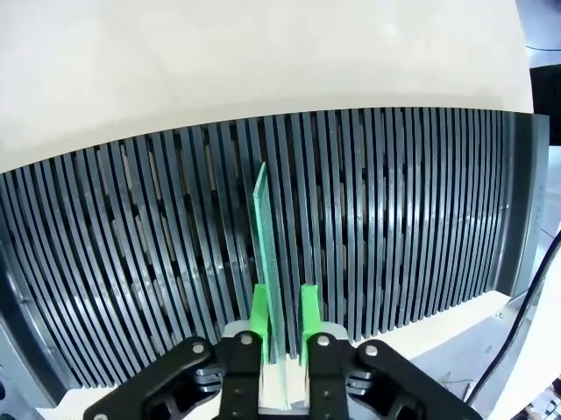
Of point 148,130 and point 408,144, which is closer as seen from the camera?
point 148,130

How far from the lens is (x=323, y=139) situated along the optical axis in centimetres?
18.3

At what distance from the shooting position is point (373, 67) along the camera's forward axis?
19.8 cm

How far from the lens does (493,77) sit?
0.729 ft

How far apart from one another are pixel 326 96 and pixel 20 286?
25.1cm

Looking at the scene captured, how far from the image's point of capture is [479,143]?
213mm

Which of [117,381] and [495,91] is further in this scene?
[495,91]

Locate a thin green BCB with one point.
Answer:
(267,255)

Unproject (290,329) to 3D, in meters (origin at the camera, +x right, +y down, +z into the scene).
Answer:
(0.007, 0.083, 0.222)

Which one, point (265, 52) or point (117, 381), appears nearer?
point (265, 52)

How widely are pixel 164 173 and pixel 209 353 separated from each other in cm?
11.0

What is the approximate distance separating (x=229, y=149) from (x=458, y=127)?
169 millimetres

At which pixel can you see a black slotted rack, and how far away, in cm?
(395, 220), 21.6 cm

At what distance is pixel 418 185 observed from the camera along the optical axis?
210 mm

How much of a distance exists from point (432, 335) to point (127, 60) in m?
0.369

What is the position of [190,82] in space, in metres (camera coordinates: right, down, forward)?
(-0.055, -0.083, 0.175)

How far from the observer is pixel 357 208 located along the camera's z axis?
20.5 cm

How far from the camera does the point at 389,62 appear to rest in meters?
0.199

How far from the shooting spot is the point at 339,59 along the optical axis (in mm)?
192
